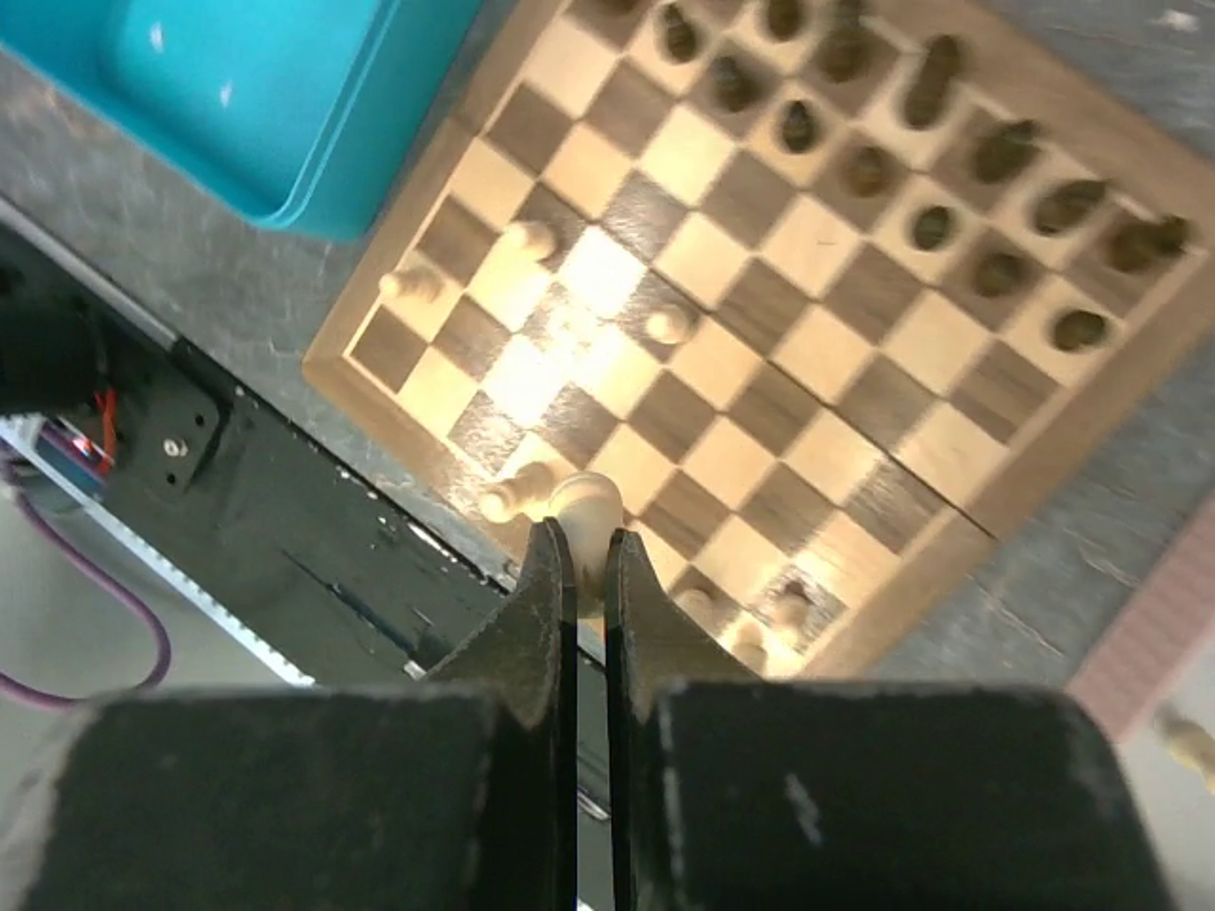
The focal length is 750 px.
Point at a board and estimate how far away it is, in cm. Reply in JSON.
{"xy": [859, 422], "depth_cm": 29.5}
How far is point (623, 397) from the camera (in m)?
0.32
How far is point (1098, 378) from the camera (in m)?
0.27
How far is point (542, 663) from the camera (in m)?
0.09
